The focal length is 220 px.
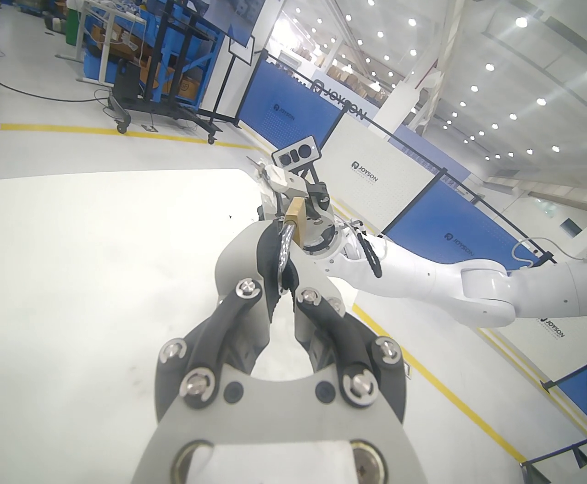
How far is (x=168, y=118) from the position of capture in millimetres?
2484

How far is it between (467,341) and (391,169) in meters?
2.127

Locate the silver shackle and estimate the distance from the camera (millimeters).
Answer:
(284, 236), 126 millimeters

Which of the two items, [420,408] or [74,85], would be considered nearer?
[420,408]

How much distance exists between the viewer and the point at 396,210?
282.2 centimetres

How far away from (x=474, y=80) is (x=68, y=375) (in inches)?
253.91

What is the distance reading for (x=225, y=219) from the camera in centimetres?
56.1

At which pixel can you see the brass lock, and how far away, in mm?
[296,219], 146 mm

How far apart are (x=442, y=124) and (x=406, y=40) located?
2049 millimetres

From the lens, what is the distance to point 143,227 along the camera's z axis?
0.405 meters

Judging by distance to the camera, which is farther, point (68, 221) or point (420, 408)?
point (420, 408)

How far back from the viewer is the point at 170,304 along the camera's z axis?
330 millimetres

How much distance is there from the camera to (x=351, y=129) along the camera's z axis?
2782 mm

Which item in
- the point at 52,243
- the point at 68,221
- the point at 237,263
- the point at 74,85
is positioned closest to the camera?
the point at 237,263

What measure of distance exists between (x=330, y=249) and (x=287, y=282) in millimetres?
216

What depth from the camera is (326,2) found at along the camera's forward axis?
4.117 m

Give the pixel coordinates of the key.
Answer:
[253, 162]

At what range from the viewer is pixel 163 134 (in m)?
2.164

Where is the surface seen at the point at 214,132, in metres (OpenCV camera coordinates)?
(-0.829, -1.285, 2.553)

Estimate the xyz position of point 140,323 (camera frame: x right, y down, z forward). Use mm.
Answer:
(-195, 111, 288)
